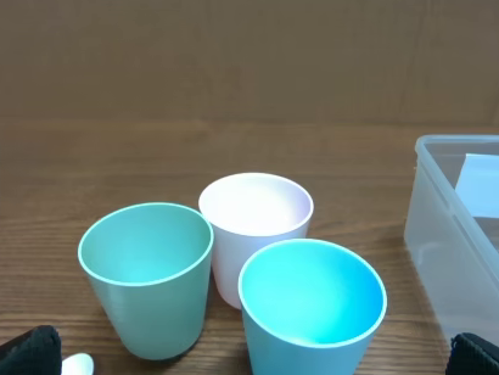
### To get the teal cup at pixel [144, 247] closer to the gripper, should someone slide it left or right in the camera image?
Right.

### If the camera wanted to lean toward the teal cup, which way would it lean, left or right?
Left.

